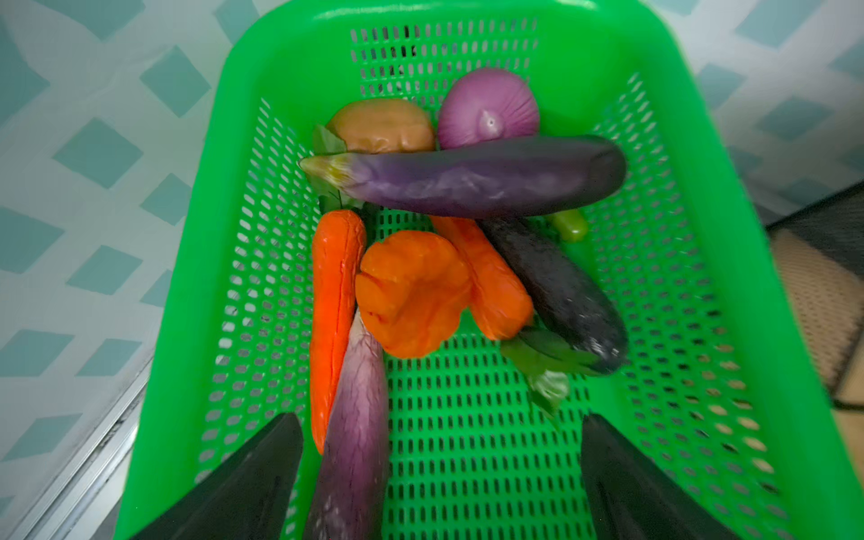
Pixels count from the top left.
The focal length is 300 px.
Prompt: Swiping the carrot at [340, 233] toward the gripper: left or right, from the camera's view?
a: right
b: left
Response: a: right

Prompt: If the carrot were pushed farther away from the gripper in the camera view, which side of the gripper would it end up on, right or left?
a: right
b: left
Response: b: left

